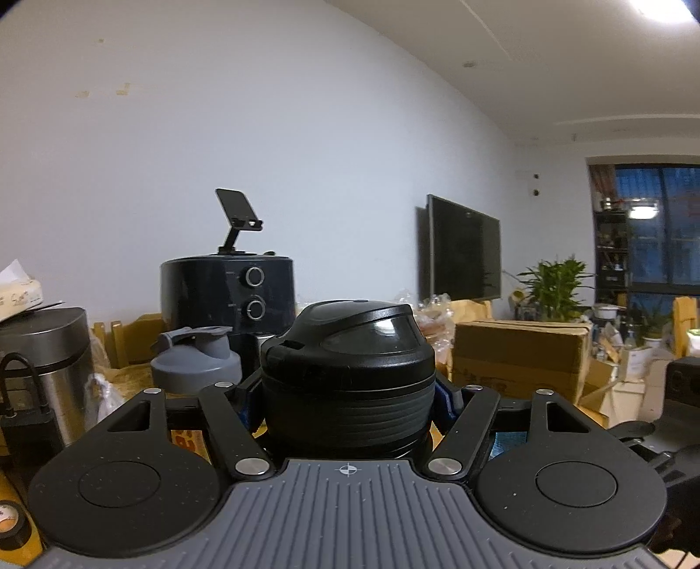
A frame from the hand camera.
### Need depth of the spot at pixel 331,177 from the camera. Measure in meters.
Its depth is about 1.229 m.

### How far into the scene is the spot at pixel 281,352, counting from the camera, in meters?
Estimated at 0.098 m.

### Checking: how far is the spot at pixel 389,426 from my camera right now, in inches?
3.6 in from the camera.

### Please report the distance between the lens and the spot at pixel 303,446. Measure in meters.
Depth: 0.093 m.

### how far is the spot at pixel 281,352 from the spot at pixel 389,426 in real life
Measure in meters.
Looks like 0.040 m.

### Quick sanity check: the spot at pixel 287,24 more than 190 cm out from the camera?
Nope.

